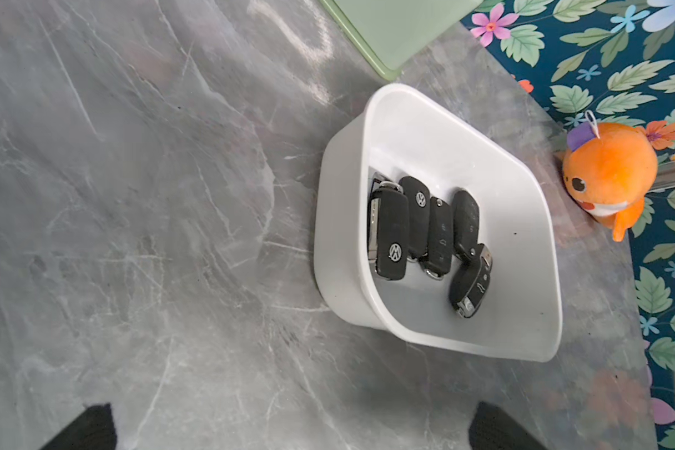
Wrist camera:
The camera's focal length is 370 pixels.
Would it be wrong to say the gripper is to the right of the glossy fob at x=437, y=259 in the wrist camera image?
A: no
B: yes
B
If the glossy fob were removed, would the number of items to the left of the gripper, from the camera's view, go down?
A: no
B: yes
A
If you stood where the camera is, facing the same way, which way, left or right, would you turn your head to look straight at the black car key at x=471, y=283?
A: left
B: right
B
